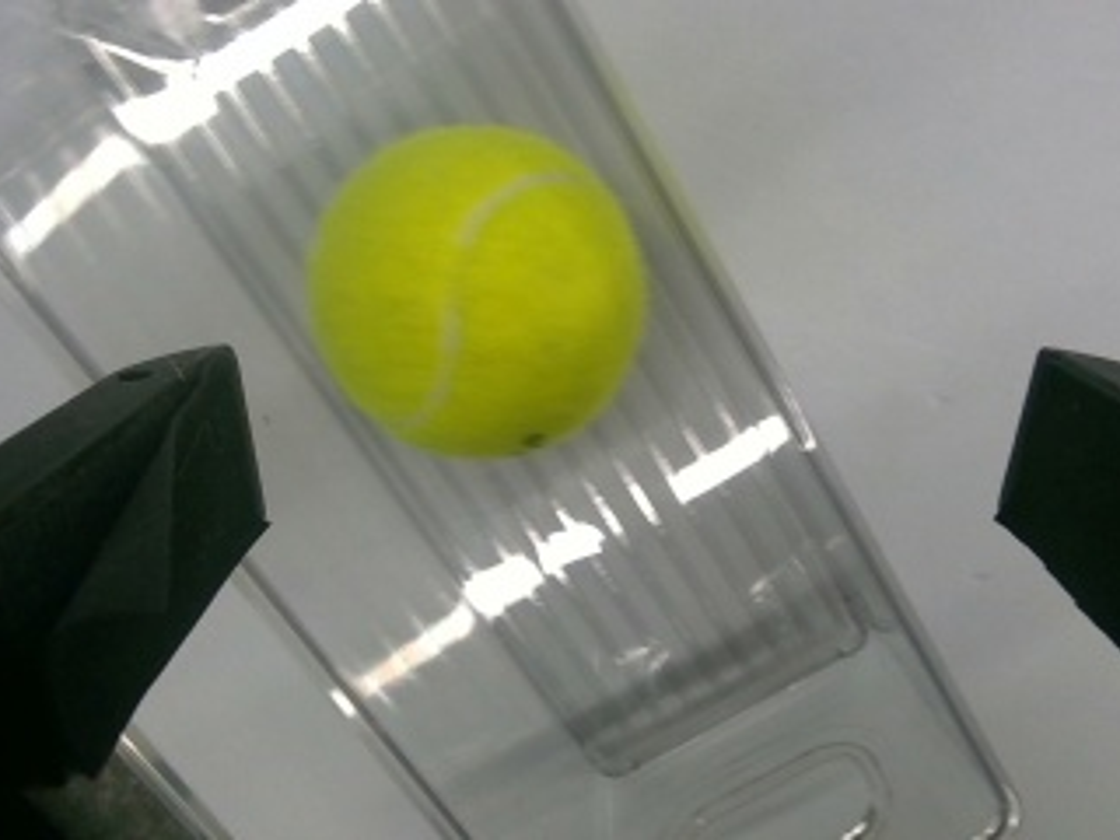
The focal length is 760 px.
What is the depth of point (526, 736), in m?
0.227
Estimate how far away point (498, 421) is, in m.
0.152
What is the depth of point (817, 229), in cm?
19.3
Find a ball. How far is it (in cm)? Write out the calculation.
Location: (477, 292)
Opposite edges: (479, 127), (479, 456)
Size in the image = 456 - 127 = 329 px
Real size ≈ 6.6 cm
Depth = focal length * real size / size in the image = 760 * 6.6 / 329 = 15.2 cm
